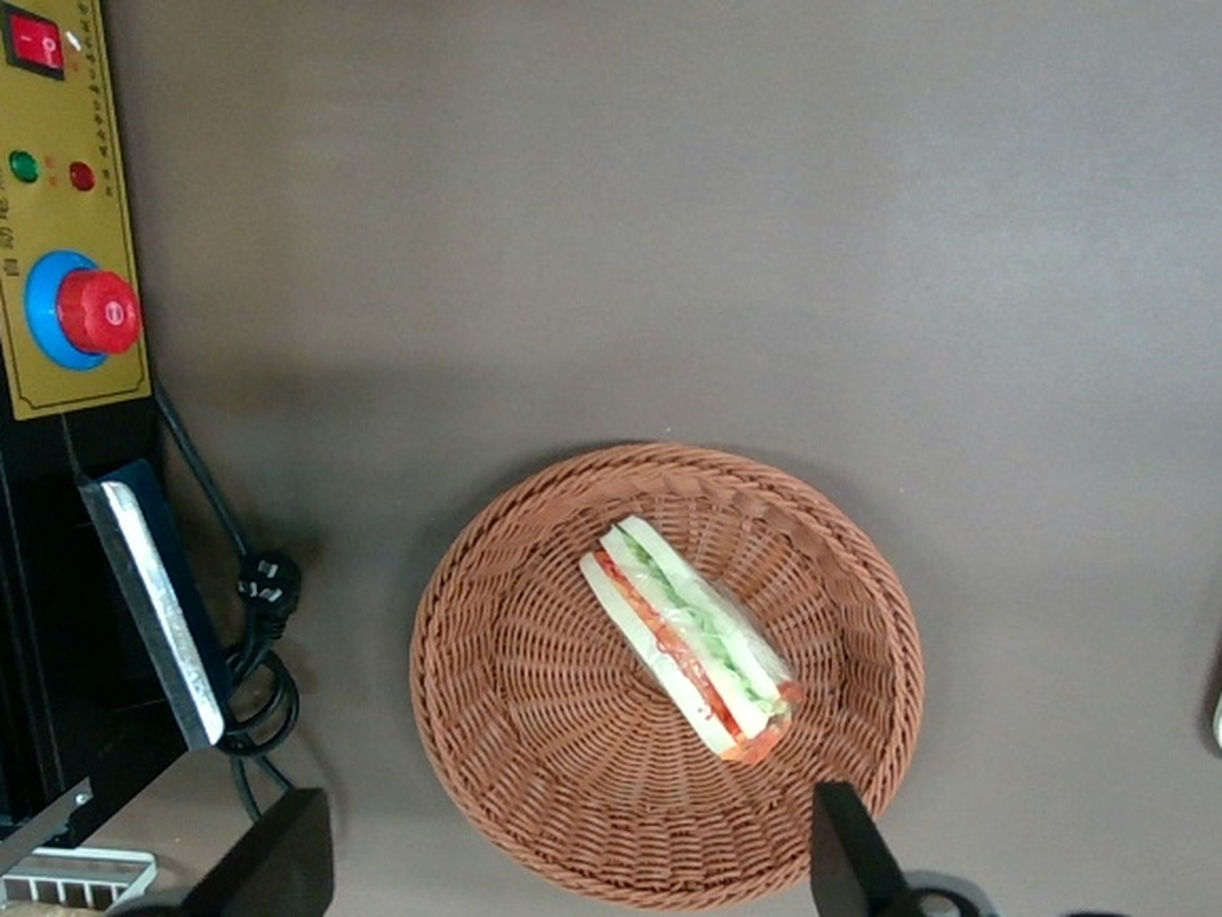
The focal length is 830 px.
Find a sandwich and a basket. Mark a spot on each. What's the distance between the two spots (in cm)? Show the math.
Sandwich: at (688, 633), depth: about 41.5 cm
Basket: at (505, 703), depth: about 52.3 cm
Gap across the image: about 12.9 cm
Depth gap = 52.3 - 41.5 = 10.8 cm
Distance = sqrt(gap across the image^2 + depth gap^2) = sqrt(12.9^2 + 10.8^2) = 16.8 cm
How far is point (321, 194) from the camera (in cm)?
45.8
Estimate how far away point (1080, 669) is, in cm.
51.5
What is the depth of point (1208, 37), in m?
0.418
